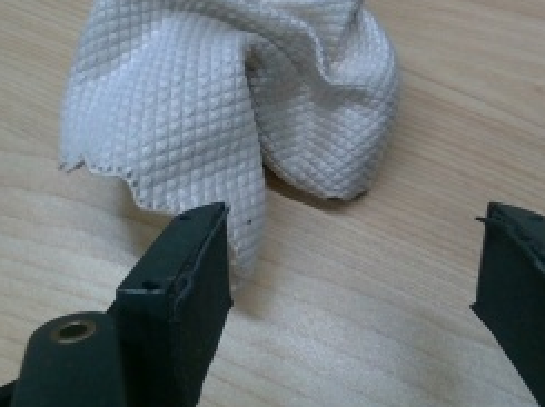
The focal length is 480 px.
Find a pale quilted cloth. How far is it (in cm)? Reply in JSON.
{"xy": [234, 72], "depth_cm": 12.3}
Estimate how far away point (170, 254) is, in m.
0.079
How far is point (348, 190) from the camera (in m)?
0.148
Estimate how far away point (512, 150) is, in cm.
16.2
